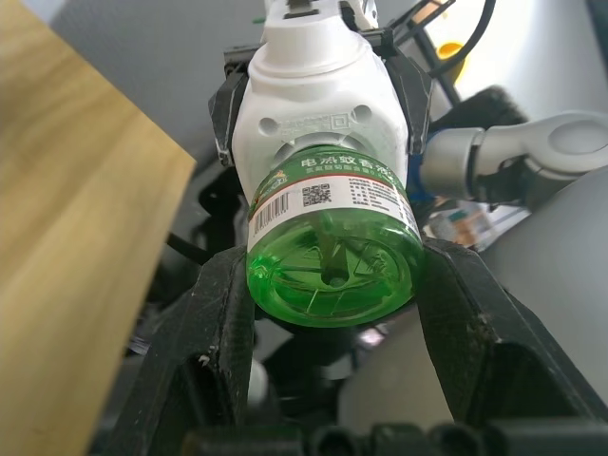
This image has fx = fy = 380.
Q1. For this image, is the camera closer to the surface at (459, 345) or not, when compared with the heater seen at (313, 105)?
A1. Yes.

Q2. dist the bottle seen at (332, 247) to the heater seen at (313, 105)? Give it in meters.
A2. As the crow flies, the bottle seen at (332, 247) to the heater seen at (313, 105) is 0.048 m.

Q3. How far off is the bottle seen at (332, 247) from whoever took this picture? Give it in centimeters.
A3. Relative to the camera, the bottle seen at (332, 247) sits at a depth of 7.8 cm.

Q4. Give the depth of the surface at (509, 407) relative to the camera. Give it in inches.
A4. In this image, the depth of the surface at (509, 407) is roughly 2.5 in.

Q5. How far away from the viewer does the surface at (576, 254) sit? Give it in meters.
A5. From where the picture was taken, the surface at (576, 254) is about 0.215 m away.

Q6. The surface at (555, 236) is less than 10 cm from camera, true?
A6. No.

